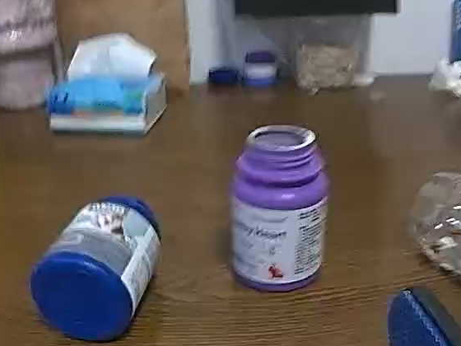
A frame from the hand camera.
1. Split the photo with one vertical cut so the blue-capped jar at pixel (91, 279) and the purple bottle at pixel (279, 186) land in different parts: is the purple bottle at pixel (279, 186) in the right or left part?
Right
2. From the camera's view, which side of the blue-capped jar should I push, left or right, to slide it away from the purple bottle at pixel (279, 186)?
Right
